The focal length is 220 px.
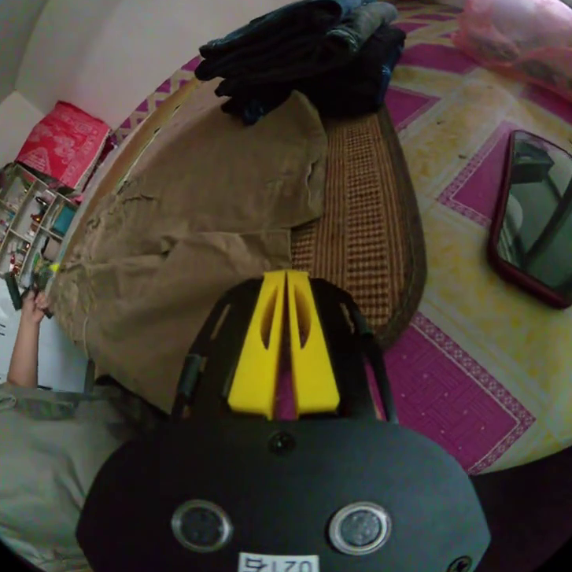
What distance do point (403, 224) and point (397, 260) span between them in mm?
35

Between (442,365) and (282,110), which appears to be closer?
(442,365)

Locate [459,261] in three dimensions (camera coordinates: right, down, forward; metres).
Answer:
(0.144, -0.018, 0.152)

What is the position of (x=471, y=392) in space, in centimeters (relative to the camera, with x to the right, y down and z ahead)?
(13.6, 8.1, 12.1)

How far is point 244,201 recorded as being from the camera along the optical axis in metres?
0.290

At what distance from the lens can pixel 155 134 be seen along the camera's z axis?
801mm

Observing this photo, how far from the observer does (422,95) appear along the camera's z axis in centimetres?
21.4

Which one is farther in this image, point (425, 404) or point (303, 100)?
point (303, 100)

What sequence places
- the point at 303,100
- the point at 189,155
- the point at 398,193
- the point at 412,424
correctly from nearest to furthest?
the point at 412,424
the point at 398,193
the point at 303,100
the point at 189,155

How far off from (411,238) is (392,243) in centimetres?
1.7

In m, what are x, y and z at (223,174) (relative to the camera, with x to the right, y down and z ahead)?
(-0.106, -0.187, 0.341)

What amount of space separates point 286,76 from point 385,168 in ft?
0.651

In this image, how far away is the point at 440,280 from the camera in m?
0.156

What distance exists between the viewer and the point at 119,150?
1.411m

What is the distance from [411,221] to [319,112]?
231 mm

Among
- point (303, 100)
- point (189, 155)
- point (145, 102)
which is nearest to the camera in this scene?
point (303, 100)

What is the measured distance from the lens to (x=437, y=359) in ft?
0.465

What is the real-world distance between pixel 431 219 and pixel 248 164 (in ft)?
0.905

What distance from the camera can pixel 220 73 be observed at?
0.290m

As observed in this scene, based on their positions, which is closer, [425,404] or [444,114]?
[425,404]

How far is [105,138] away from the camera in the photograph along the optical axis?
1721mm

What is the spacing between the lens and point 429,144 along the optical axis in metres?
0.191

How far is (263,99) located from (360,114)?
17.4 cm
